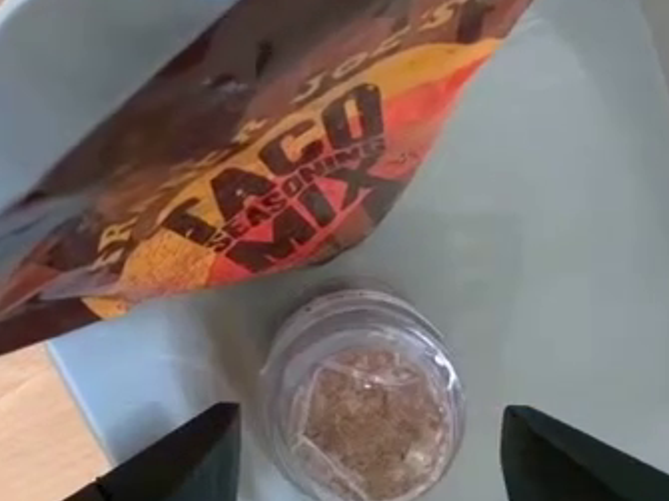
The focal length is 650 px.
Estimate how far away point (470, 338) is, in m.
0.170
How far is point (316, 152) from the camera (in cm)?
9.0
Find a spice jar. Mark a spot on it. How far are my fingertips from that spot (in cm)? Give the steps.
Where the fingertips would meet: pixel (369, 432), depth ≈ 11.0 cm
Spice jar: pixel (358, 382), depth ≈ 11.4 cm
Ahead = object depth - fingertip depth = 11.4 - 11.0 = 0.4 cm
Right of the fingertips ≈ -0.2 cm
Down from the fingertips ≈ -0.8 cm
Distance = √(ahead² + right² + down²) = √(0.4² + (-0.2)² + (-0.8)²) = 0.9 cm
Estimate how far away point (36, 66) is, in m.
0.091
